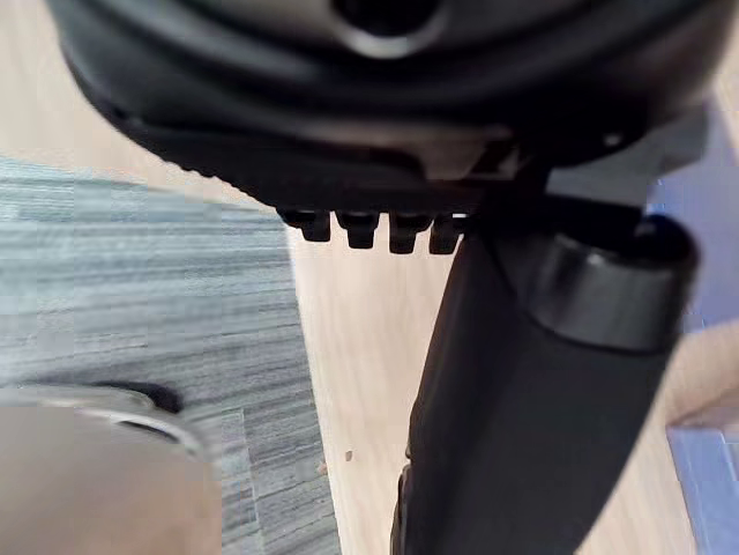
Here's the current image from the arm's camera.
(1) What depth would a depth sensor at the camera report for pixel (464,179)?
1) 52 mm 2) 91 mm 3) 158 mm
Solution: 1)
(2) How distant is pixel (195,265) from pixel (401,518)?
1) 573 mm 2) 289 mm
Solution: 1)
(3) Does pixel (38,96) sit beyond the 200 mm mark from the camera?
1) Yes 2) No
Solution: 1)
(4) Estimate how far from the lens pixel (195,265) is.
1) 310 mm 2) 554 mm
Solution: 2)
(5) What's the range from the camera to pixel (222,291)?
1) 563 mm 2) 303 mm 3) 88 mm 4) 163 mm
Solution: 1)
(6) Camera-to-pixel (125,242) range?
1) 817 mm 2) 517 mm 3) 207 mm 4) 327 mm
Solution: 2)
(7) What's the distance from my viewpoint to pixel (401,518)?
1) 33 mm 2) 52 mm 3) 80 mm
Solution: 3)
